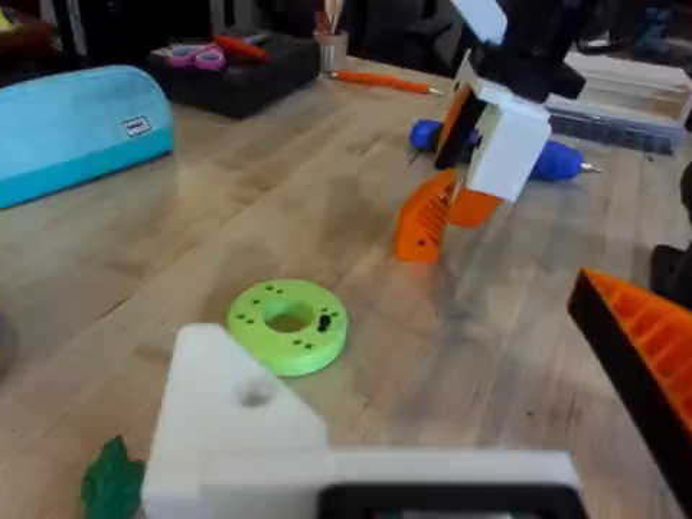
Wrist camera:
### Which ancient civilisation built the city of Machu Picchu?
The Inca

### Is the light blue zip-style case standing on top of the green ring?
No, the light blue case is resting on the table, away from the green ring.

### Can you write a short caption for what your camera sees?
A robot gripper with orange and white parts reaches over a wooden table scattered with colourful objects.

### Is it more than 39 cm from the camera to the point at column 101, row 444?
no

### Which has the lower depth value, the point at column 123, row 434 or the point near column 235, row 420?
the point near column 235, row 420

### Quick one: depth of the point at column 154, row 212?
about 51.5 cm

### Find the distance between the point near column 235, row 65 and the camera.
about 71.5 cm

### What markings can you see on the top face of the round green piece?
It has small dark holes dotted around its large central opening.

